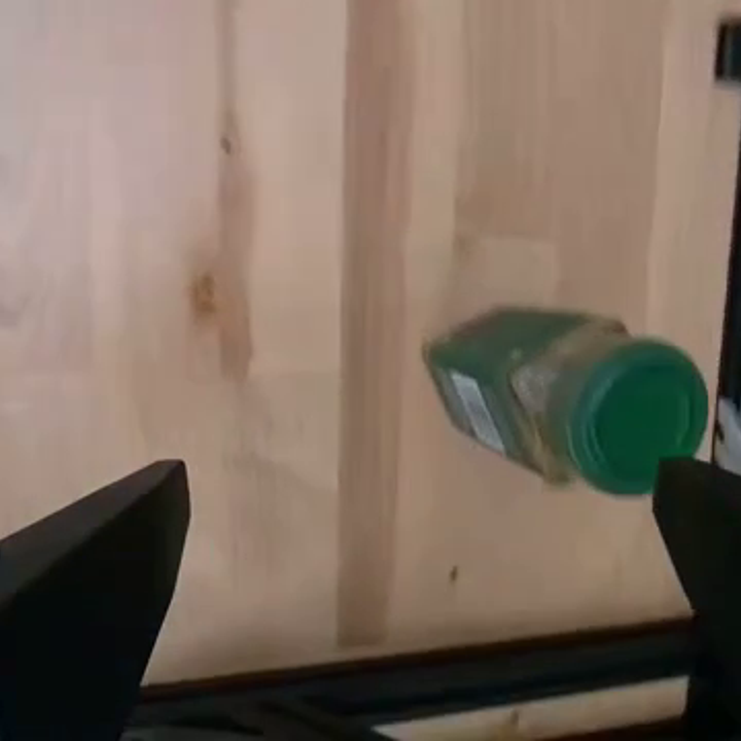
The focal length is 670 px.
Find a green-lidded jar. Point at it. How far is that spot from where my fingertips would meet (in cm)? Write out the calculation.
Where the fingertips would meet: at (412, 495), depth ~ 11.0 cm
Green-lidded jar: at (573, 394), depth ~ 18.1 cm
Ahead = object depth - fingertip depth = 18.1 - 11.0 = 7.1 cm
Right of the fingertips ~ 5.0 cm
Down from the fingertips ~ -1.5 cm
Straight-line distance = sqrt(ahead**2 + right**2 + down**2) = sqrt(7.1**2 + 5.0**2 + (-1.5)**2) = 8.8 cm
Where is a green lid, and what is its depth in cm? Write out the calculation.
Position in the image: (626, 412)
Opposite edges: (567, 452), (703, 384)
Apparent size = sqrt((703 - 567)**2 + (452 - 384)**2) = 152 px
Physical size ~ 4.3 cm
Depth = focal length * physical size / apparent size = 670 * 4.3 / 152 = 19.0 cm
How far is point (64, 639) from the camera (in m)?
0.073
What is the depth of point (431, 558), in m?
0.292
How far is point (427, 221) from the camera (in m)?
0.268
